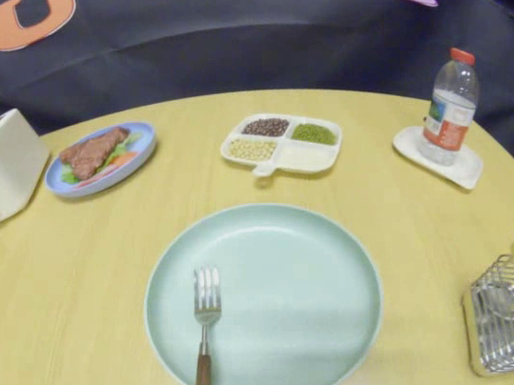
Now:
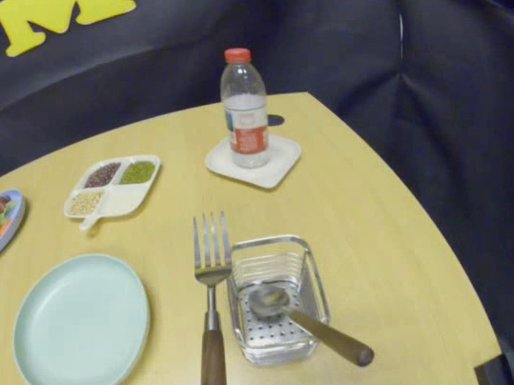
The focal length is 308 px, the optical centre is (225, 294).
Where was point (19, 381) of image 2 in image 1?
[132, 361]
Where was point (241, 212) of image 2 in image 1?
[442, 203]
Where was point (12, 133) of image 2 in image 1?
[132, 73]
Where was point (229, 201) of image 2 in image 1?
[427, 189]
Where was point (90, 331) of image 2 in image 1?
[277, 304]
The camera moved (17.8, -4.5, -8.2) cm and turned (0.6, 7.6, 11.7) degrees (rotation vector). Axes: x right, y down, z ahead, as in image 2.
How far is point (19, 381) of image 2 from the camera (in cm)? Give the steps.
Same point in image 1: (132, 361)
Lens distortion: too large to triangulate
Depth by eye ≈ 33.4 cm
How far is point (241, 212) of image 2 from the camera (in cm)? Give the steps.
Same point in image 1: (442, 203)
Lens distortion: too large to triangulate
Depth by eye ≈ 41.4 cm
